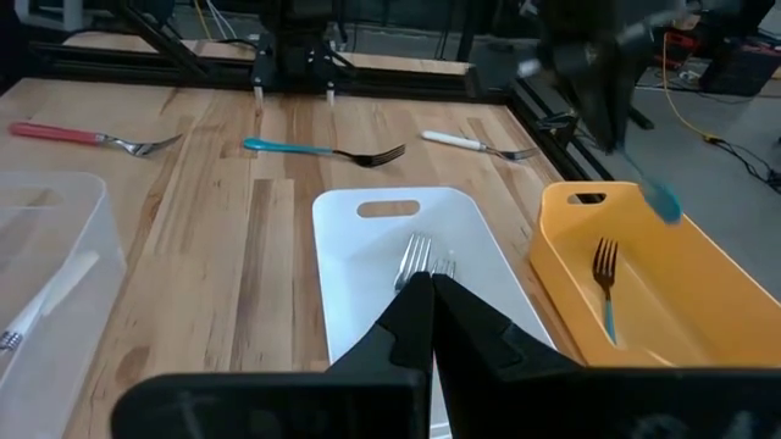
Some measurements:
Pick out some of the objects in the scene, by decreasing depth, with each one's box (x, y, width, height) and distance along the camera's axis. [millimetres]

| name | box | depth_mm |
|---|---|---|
| silver fork | [9, 122, 173, 34] | 445 |
| yellow plastic bin | [530, 182, 251, 185] | 378 |
| white cutting board | [312, 188, 242, 250] | 374 |
| clear plastic container | [0, 172, 126, 267] | 334 |

